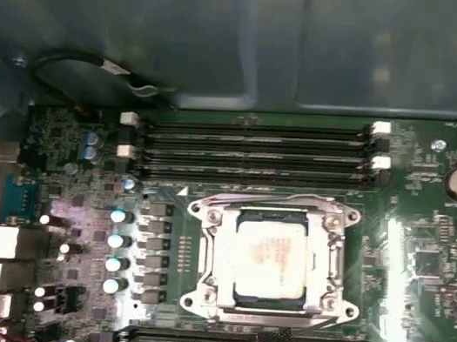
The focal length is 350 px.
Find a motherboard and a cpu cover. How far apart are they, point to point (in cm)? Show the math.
Motherboard: at (432, 251), depth ≈ 20.3 cm
Cpu cover: at (336, 251), depth ≈ 19.9 cm
Difference across the image ≈ 5.8 cm
Depth difference = 20.3 − 19.9 = 0.4 cm
Straight-line distance = √(difference across the image² + depth difference²) = √(5.8² + 0.4²) = 5.8 cm
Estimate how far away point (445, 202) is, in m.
0.206
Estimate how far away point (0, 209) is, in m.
0.201
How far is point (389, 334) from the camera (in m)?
0.197
